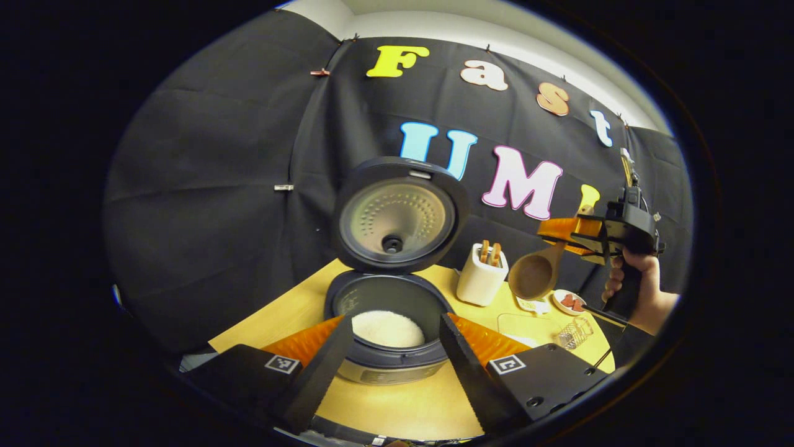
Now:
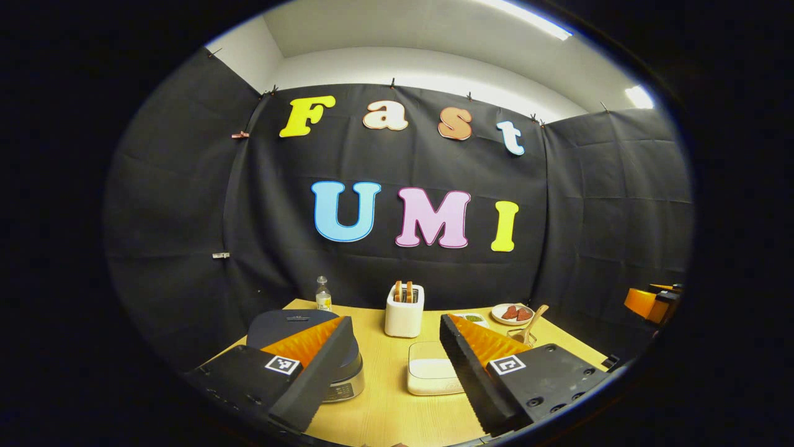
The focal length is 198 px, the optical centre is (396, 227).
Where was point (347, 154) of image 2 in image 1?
[443, 101]
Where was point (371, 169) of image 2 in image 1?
[469, 120]
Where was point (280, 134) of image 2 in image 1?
[367, 74]
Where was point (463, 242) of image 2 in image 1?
[545, 215]
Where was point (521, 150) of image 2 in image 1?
[609, 142]
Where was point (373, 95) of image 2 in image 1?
[469, 54]
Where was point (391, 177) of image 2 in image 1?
[489, 132]
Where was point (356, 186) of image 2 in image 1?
[451, 133]
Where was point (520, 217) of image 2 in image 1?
[599, 206]
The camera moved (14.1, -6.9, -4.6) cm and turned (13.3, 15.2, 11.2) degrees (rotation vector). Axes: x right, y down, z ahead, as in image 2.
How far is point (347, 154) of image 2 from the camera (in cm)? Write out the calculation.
Same point in image 1: (443, 101)
Lens distortion: too large to triangulate
Estimated depth ≈ 90.8 cm
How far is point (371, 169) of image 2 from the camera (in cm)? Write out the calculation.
Same point in image 1: (469, 120)
Lens distortion: too large to triangulate
Estimated depth ≈ 91.9 cm
